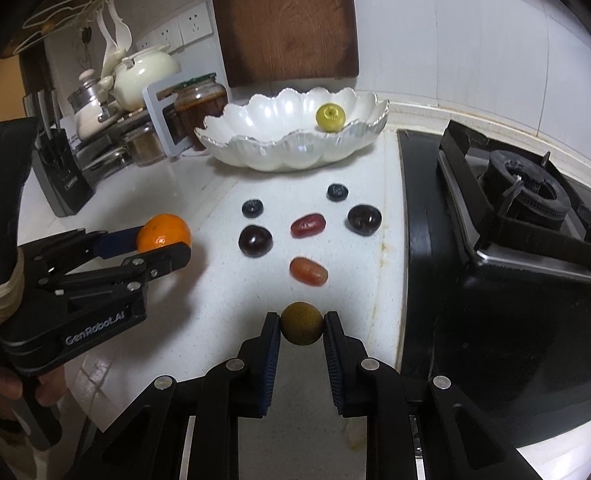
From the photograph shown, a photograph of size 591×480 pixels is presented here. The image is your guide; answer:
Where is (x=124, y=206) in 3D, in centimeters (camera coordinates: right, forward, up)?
(-29.5, 33.8, 6.3)

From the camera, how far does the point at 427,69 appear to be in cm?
31.0

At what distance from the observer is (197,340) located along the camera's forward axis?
0.156 meters

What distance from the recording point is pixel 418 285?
0.514 feet

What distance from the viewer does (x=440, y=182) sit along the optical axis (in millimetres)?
245

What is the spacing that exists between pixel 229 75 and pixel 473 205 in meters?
0.491

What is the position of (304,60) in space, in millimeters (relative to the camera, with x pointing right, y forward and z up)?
(13, 350, 329)

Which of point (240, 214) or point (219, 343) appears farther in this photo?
point (240, 214)

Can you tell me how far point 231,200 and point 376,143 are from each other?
0.233 m

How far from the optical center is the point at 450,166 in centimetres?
23.8

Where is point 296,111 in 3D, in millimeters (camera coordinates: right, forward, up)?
(0, 417, 247)

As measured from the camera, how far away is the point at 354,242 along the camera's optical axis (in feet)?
0.662

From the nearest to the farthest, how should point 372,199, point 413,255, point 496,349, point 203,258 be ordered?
point 496,349 → point 413,255 → point 203,258 → point 372,199

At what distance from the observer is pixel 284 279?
0.185 m

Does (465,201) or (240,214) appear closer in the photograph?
(465,201)

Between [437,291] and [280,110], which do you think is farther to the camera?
[280,110]

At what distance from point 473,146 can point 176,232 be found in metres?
0.345

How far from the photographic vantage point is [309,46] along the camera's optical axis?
1.077 feet

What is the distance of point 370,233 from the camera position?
0.649ft

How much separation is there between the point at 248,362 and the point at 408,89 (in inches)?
19.22

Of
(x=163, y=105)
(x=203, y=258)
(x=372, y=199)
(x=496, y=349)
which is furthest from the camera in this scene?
(x=163, y=105)

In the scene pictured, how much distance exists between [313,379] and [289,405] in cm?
2.2

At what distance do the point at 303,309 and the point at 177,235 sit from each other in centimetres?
10.5
